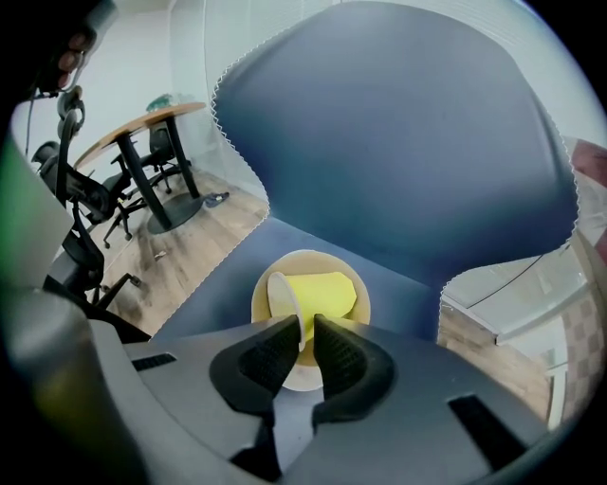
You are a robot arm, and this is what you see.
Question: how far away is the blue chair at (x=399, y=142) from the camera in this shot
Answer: Approximately 11.7cm.

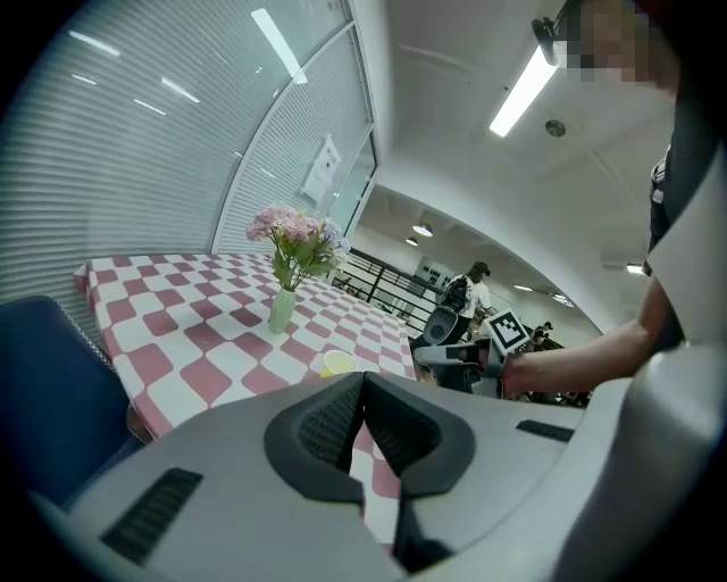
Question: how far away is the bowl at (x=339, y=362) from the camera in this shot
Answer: Approximately 34.1cm.

